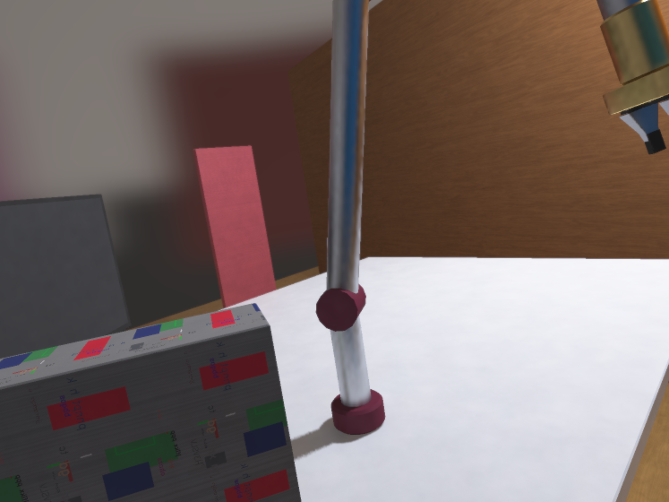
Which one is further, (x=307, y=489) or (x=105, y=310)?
(x=105, y=310)

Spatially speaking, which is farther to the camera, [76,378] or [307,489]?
[307,489]

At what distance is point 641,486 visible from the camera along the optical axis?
1.557 m

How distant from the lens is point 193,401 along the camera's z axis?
217 mm

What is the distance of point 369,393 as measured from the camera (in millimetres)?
641

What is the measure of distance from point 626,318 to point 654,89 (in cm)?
57.5

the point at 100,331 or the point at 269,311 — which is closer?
the point at 100,331

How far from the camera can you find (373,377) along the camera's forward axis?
793 mm

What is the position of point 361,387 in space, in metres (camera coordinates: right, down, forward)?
(0.038, 0.191, 0.628)

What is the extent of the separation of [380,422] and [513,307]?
56.0cm

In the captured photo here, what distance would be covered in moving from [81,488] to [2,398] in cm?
5.4

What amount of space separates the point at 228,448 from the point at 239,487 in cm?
2.2

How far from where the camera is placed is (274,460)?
23.2 centimetres

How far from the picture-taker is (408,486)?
1.662 feet

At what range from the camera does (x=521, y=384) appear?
0.692 metres

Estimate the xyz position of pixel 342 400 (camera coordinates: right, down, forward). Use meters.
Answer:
(0.012, 0.213, 0.642)

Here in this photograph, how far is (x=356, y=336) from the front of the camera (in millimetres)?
620
